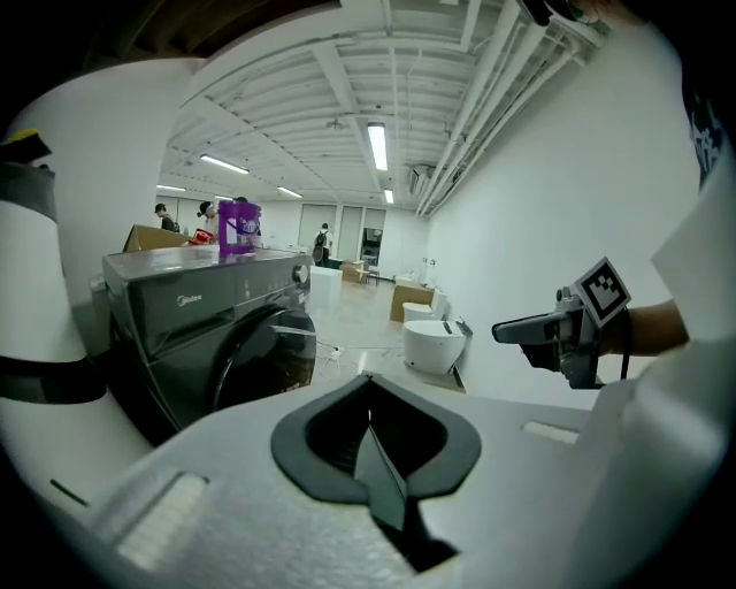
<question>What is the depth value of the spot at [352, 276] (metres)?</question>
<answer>4.810 metres</answer>
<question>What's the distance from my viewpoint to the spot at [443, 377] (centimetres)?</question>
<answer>164.1 centimetres</answer>
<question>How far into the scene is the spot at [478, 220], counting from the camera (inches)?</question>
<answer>68.7 inches</answer>
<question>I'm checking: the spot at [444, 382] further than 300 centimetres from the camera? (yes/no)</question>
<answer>No</answer>
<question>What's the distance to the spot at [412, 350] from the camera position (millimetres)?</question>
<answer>1741 millimetres</answer>
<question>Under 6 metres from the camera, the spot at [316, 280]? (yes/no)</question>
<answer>Yes</answer>
